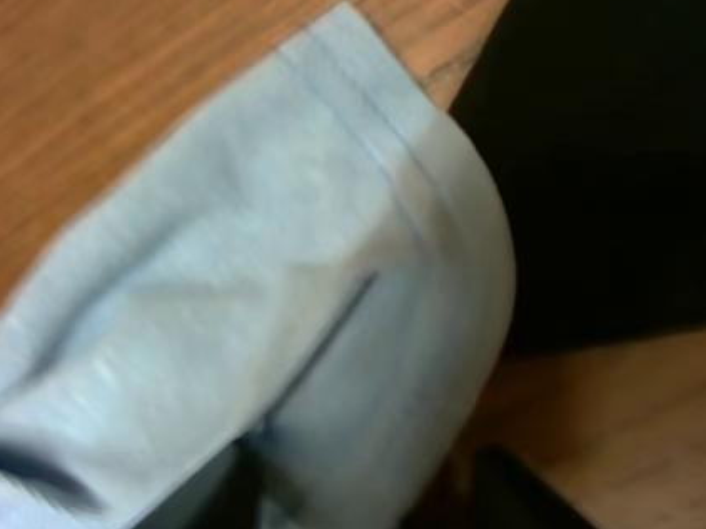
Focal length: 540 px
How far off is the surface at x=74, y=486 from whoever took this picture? 4.4 inches
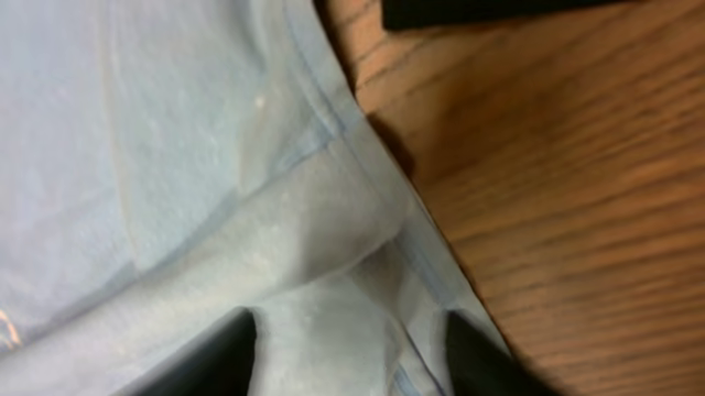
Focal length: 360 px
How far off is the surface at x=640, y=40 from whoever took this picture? 4.0 inches
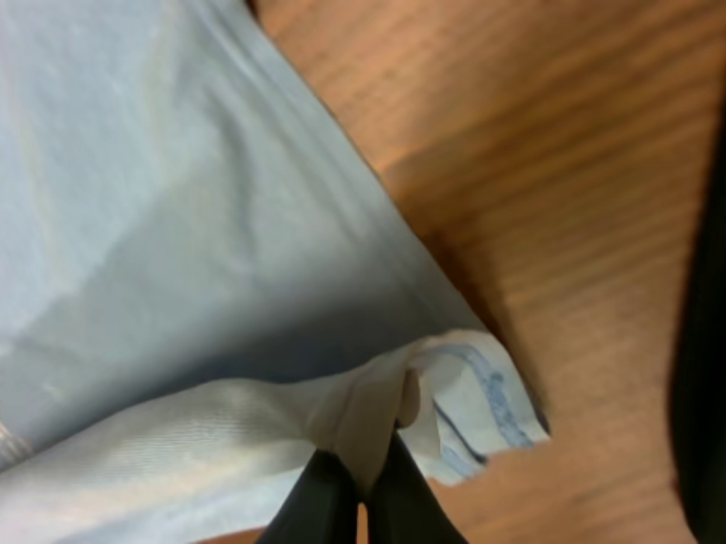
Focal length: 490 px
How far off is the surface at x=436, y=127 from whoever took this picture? 6.4 inches
